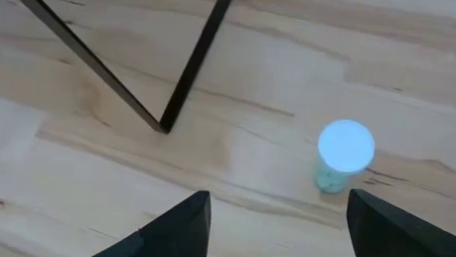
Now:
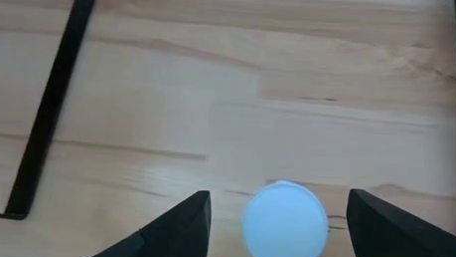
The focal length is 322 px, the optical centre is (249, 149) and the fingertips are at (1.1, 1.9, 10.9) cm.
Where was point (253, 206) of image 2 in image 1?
[326, 135]
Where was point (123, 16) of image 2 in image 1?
[251, 9]
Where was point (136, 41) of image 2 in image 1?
[258, 27]
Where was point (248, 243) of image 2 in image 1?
[324, 158]
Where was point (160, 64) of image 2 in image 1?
[272, 46]
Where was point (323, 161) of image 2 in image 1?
[383, 133]
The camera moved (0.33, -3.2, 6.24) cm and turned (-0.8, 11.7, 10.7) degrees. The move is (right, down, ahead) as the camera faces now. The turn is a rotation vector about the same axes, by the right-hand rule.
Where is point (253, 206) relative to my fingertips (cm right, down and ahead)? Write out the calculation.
In image 1: (326, 135)
Lens distortion: small
Without the rotation = (326, 135) rotated by (0.8, -11.7, -10.7) degrees = (255, 123)
Disparity in y = 123 - 206 = -83 px
Pixels from centre = 123 - 149 = -26 px
Depth = (focal length * move down - pixels from centre * move ahead) / disparity = (322 * (-3.2) - (-26) * 6.24) / (-83) = (-1030.4 - (-162.24)) / (-83) = -868.16 / (-83) = 10.5 cm
Right of the camera = (x - centre x) * depth / focal length = (253 - 249) * 10.5 / 322 = 0.1 cm
Down from the camera = (y - centre y) * depth / focal length = (206 - 149) * 10.5 / 322 = 1.9 cm
From the fingertips = (right, down, depth) - fingertips = (0.1, 1.9, 10.5) - (1.1, 1.9, 10.9) = (-1.0, 0.0, -0.4) cm
Between the fingers? yes
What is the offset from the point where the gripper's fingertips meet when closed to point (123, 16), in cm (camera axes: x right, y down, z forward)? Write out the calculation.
In image 1: (251, 9)
Lens distortion: small
Without the rotation = (251, 9) rotated by (0.8, -11.7, -10.7) degrees = (157, 8)
Disparity in x = 157 - 123 = 34 px
Pixels from centre = 157 - 249 = -92 px
Depth = (focal length * move right - pixels from centre * move ahead) / disparity = (322 * 0.33 - (-92) * 6.24) / 34 = (106.26 - (-574.08)) / 34 = 680.34 / 34 = 20.0 cm
Right of the camera = (x - centre x) * depth / focal length = (123 - 249) * 20.0 / 322 = -7.8 cm
Down from the camera = (y - centre y) * depth / focal length = (16 - 149) * 20.0 / 322 = -8.3 cm
From the fingertips = (right, down, depth) - fingertips = (-7.8, -8.3, 20.0) - (1.1, 1.9, 10.9) = (-8.9, -10.2, 9.1) cm
Between the fingers? no
